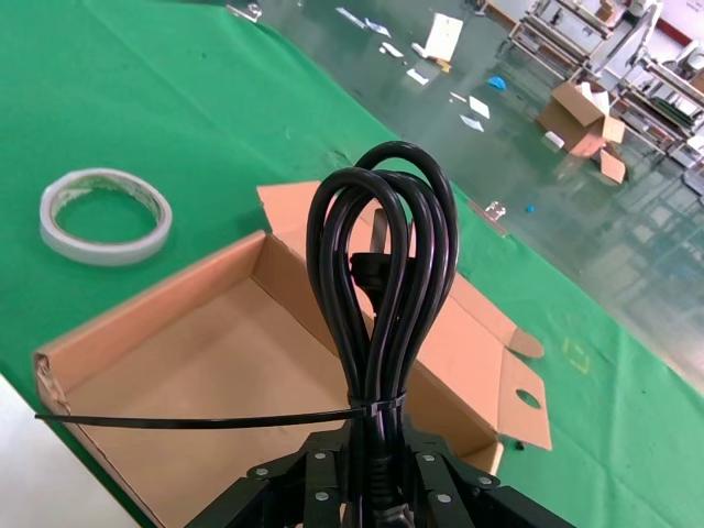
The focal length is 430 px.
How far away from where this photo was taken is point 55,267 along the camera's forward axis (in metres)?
0.299

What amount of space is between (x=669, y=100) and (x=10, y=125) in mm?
6836

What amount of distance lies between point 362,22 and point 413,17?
3.621 ft

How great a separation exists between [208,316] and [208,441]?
0.311ft

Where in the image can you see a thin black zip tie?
[186, 421]

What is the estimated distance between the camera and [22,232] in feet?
0.998

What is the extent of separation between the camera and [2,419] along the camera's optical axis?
227 mm

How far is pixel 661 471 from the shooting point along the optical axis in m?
0.459

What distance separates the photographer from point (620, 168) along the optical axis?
3928 mm

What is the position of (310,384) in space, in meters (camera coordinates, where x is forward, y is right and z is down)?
(0.333, -0.034, 0.091)

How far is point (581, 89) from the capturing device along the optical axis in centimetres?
354.7

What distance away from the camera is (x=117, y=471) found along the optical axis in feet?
0.780

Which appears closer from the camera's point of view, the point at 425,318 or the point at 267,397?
the point at 425,318

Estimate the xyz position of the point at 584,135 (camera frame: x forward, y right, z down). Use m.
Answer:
(3.562, 1.919, -1.091)

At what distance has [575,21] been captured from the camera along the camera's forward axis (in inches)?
215.53

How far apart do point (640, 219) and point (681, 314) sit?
46.80 inches

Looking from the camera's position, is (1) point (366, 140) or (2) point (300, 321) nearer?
(2) point (300, 321)

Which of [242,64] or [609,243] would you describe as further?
[609,243]
